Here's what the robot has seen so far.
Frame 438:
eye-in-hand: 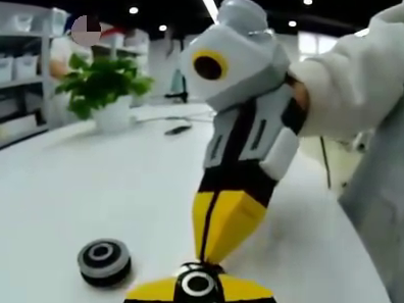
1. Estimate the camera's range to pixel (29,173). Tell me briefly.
The range from the camera to pixel (29,173) is 364 millimetres.
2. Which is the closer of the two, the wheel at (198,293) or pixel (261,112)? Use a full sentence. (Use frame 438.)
Depth-wise, of the wheel at (198,293) and pixel (261,112), the nearer is the wheel at (198,293).
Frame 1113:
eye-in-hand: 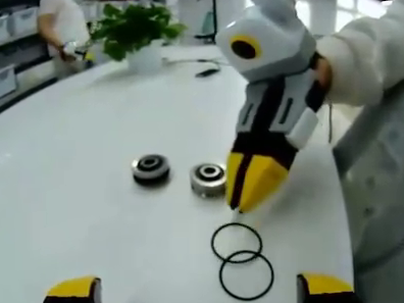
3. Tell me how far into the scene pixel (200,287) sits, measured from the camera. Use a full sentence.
From the viewpoint of this photo, pixel (200,287) is 139 millimetres away.
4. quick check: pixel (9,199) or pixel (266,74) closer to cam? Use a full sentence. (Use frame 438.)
Of pixel (9,199) and pixel (266,74), the camera is closer to pixel (266,74).
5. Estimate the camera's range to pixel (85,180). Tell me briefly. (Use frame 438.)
Judging by eye, pixel (85,180) is 323 millimetres from the camera.
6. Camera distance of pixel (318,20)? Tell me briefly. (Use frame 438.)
Pixel (318,20) appears at a camera distance of 3641 millimetres.
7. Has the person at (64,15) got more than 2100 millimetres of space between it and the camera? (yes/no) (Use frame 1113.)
No
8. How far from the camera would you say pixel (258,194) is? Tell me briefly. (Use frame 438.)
The photo places pixel (258,194) at a depth of 135 millimetres.
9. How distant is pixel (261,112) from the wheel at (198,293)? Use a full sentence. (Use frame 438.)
The segment joining the wheel at (198,293) and pixel (261,112) has a length of 129 millimetres.
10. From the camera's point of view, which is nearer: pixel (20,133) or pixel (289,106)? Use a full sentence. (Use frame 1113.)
Measured from the camera, the closer of pixel (20,133) and pixel (289,106) is pixel (289,106).
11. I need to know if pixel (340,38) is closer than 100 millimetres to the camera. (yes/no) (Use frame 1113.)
No
